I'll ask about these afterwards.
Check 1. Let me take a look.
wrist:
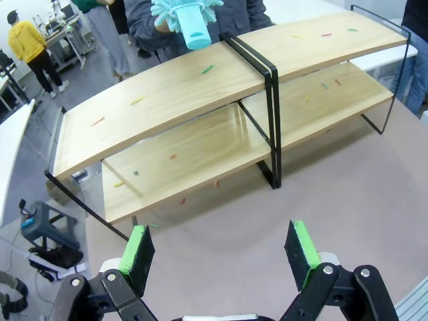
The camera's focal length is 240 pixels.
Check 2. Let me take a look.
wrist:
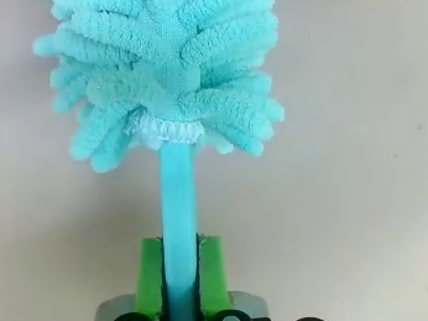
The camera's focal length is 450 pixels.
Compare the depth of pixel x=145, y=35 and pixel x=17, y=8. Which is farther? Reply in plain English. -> Pixel x=17, y=8, I'd say.
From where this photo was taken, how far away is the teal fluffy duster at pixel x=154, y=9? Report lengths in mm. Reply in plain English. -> 114 mm from the camera.
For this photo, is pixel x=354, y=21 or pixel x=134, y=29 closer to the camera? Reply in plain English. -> Closer: pixel x=134, y=29
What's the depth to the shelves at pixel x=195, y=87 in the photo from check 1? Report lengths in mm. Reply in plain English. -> About 397 mm from the camera.
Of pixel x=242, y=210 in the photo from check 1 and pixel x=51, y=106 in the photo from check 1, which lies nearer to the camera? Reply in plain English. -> The closer one is pixel x=242, y=210 in the photo from check 1.
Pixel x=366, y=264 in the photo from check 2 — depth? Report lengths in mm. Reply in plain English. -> The depth is 265 mm.
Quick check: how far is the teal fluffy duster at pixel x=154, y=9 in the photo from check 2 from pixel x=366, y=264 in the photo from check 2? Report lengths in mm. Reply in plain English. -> Estimated: 214 mm.
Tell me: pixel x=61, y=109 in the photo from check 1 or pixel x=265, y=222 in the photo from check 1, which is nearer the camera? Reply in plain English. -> The nearer one is pixel x=61, y=109 in the photo from check 1.
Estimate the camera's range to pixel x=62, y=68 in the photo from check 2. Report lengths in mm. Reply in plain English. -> Looks like 124 mm.
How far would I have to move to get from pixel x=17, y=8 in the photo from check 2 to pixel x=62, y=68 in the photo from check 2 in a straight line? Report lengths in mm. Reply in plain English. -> 98 mm or so.
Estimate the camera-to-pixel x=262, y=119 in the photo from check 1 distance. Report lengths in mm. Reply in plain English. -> That's 570 mm.
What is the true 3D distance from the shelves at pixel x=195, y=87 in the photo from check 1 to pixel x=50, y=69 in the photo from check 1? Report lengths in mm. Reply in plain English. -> They're about 3581 mm apart.
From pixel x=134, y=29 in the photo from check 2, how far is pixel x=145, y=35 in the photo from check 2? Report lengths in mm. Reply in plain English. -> Best guess: 3 mm.
